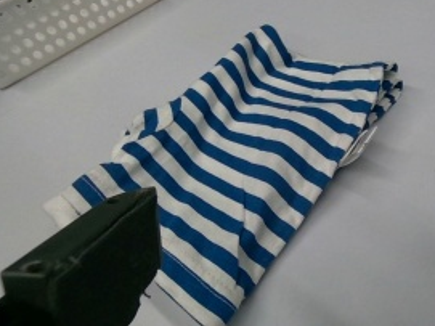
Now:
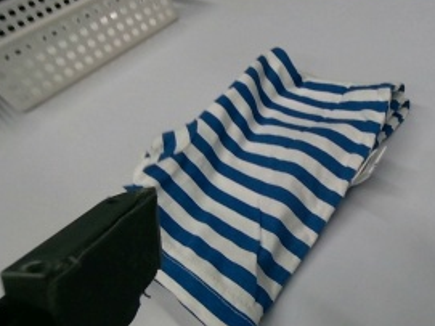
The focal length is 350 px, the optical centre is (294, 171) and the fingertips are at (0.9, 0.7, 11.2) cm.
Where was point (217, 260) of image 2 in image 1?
[197, 241]
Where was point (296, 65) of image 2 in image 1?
[286, 44]
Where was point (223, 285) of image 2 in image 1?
[203, 267]
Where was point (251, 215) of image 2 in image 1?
[234, 196]
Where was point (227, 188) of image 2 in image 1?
[210, 168]
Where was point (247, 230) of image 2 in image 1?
[231, 211]
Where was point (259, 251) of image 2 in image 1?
[241, 232]
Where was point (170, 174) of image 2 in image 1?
[151, 152]
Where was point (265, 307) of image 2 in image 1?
[247, 290]
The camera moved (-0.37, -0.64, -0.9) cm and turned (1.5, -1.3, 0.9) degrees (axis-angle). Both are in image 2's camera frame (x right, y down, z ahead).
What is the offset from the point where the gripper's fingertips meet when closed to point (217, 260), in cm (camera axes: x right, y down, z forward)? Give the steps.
In image 1: (197, 241)
Lens distortion: small
Without the rotation = (197, 241) rotated by (-1.5, 1.3, -0.9) degrees = (206, 252)
Shift in x = 206 − 217 = -11 px
Pixels from centre = 206 − 294 = -88 px
Depth = (focal length × move right − pixels from centre × move ahead) / shift = (350 × (-0.37) − (-88) × (-0.9)) / (-11) = (-129.5 − 79.2) / (-11) = -208.7 / (-11) = 19.0 cm
Right of the camera = (x − centre x) × depth / focal length = (217 − 294) × 19.0 / 350 = -4.2 cm
Down from the camera = (y − centre y) × depth / focal length = (260 − 171) × 19.0 / 350 = 4.8 cm
From the fingertips = (right, down, depth) − fingertips = (-4.2, 4.8, 19.0) − (0.9, 0.7, 11.2) = (-5.1, 4.1, 7.8) cm
Between the fingers? no
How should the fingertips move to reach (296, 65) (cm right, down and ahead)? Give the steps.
In image 1: (286, 44)
Lens distortion: small, but the parallax is too slight for a reliable depth
Depth by eye ≈ 34.0 cm
Right of the camera = (x − centre x) × depth / focal length = (296 − 294) × 34.0 / 350 = 0.2 cm
Down from the camera = (y − centre y) × depth / focal length = (65 − 171) × 34.0 / 350 = -10.3 cm
From the fingertips = (right, down, depth) − fingertips = (0.2, -10.3, 34.0) − (0.9, 0.7, 11.2) = (-0.7, -11.0, 22.8) cm
Between the fingers? no
